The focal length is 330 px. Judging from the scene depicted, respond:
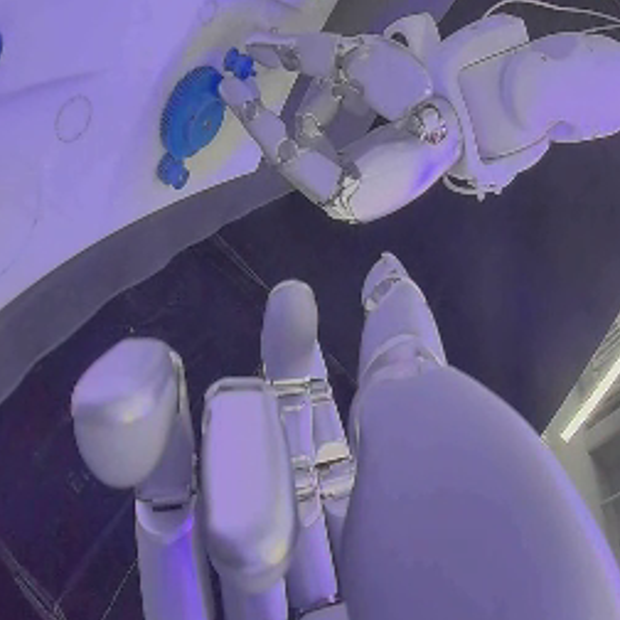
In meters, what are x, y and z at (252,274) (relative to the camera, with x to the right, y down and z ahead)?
(-0.163, -0.082, 0.953)

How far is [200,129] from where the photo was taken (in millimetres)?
255

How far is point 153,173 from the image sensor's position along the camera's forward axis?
0.267 m

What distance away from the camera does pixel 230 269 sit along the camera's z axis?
36.34 inches

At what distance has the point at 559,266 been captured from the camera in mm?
866

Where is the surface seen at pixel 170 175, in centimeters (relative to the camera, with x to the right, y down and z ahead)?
(-11.5, -8.9, 26.5)

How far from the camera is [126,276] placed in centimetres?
31.3

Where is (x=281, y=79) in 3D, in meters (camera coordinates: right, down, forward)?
(-0.038, -0.195, 0.337)

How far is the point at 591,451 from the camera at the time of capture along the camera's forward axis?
2037mm

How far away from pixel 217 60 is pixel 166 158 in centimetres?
7.2

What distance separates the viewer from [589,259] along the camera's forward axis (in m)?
0.861

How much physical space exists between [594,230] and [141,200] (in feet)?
3.997

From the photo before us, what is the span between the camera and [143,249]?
0.318m

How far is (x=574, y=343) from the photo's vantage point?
91.2cm
